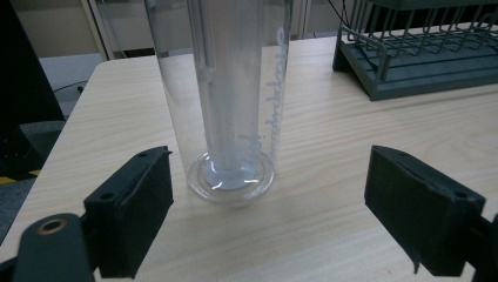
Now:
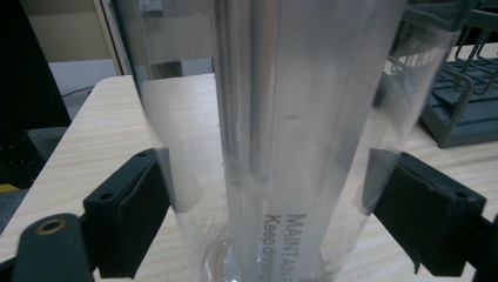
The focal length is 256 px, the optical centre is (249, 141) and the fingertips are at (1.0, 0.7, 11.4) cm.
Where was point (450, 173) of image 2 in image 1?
[375, 116]
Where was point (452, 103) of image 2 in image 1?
[380, 67]
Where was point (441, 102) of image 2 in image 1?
[373, 67]
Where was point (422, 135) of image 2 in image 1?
[360, 93]
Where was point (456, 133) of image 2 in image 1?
[381, 89]
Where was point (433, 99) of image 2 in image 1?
[368, 64]
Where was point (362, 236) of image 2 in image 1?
[302, 152]
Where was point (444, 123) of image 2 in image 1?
[373, 82]
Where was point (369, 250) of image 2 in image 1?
[305, 160]
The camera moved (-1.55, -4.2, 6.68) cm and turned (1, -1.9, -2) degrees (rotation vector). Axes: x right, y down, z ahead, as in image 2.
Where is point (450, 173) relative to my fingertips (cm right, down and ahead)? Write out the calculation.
Match in image 1: (375, 116)
Lens distortion: small
Corrected for the turn = (375, 116) rotated by (-1, 1.9, 2) degrees = (386, 125)
Shift in x = 386 - 450 = -64 px
Pixels from centre = 386 - 249 = 137 px
Depth = (focal length * move right - pixels from centre * move ahead) / shift = (256 * (-1.55) - 137 * 6.68) / (-64) = (-396.8 - 915.16) / (-64) = -1311.96 / (-64) = 20.5 cm
Right of the camera: about 16.3 cm
Down from the camera: about 2.6 cm
Offset = (right, down, depth) - fingertips = (16.3, 2.6, 20.5) - (1.0, 0.7, 11.4) = (15.3, 1.9, 9.1) cm
If I closed now, would that point be between the fingertips? no
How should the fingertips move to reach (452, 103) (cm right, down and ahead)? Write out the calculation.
Match in image 1: (380, 67)
Lens distortion: small
Corrected for the turn = (380, 67) rotated by (-1, 1.9, 2) degrees = (393, 75)
Shift in x = 393 - 452 = -59 px
Pixels from centre = 393 - 249 = 144 px
Depth = (focal length * move right - pixels from centre * move ahead) / shift = (256 * (-1.55) - 144 * 6.68) / (-59) = (-396.8 - 961.92) / (-59) = -1358.72 / (-59) = 23.0 cm
Right of the camera: about 18.5 cm
Down from the camera: about -3.4 cm
Offset = (right, down, depth) - fingertips = (18.5, -3.4, 23.0) - (1.0, 0.7, 11.4) = (17.5, -4.1, 11.6) cm
If I closed now, would that point be between the fingertips? no
